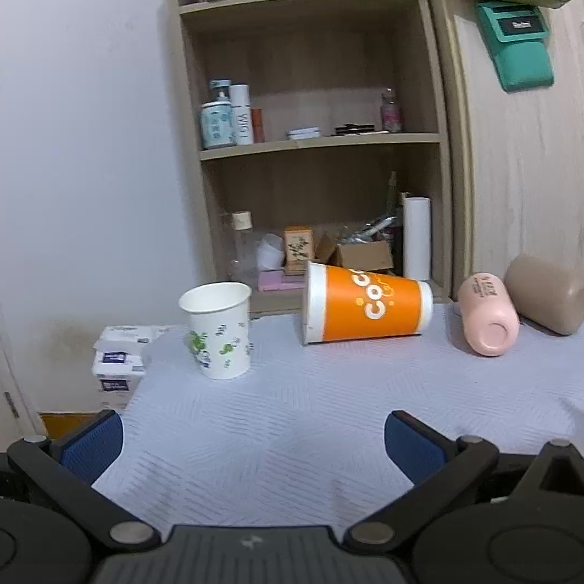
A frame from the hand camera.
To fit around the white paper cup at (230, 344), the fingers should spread 5.5 cm.
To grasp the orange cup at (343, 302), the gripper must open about 6.9 cm.
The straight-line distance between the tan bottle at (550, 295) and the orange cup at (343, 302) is 24.9 cm.
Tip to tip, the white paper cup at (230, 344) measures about 9.9 cm.
